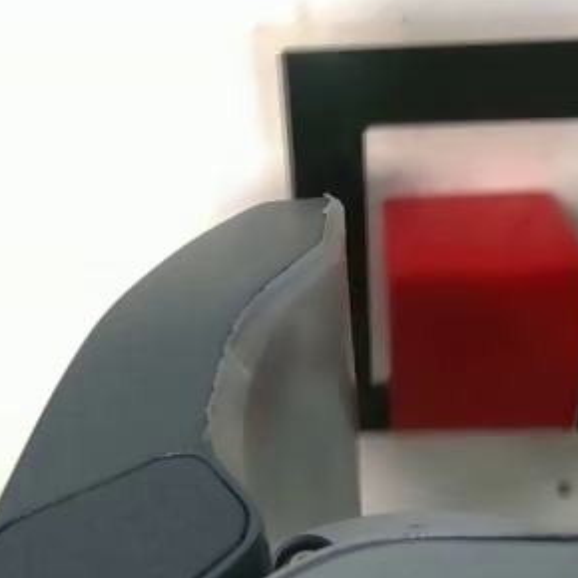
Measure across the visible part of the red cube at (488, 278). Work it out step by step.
Physical size: about 5.3 cm
Endpoints: (487, 194), (490, 428)
Size in pixels = sqrt((490 - 487)^2 + (428 - 194)^2) = 234 px
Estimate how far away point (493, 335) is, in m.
0.160
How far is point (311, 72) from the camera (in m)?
0.173
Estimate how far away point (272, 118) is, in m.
0.178
